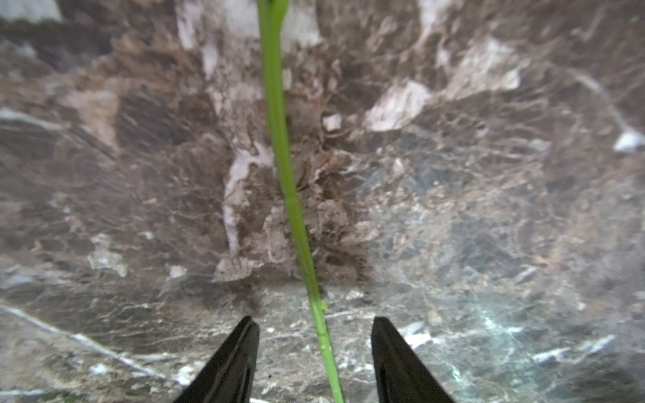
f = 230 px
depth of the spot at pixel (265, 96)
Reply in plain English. I'd estimate 0.061 m.
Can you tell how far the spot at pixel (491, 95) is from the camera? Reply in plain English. Roughly 0.064 m.
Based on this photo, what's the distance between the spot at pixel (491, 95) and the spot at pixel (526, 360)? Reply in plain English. I'd say 0.157 m.
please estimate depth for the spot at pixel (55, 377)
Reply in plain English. The camera is 0.117 m from the spot at pixel (55, 377).
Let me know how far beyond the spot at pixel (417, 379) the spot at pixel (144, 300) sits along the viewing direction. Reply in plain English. The spot at pixel (144, 300) sits 0.033 m further back.
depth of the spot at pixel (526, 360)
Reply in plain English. That's 0.135 m.
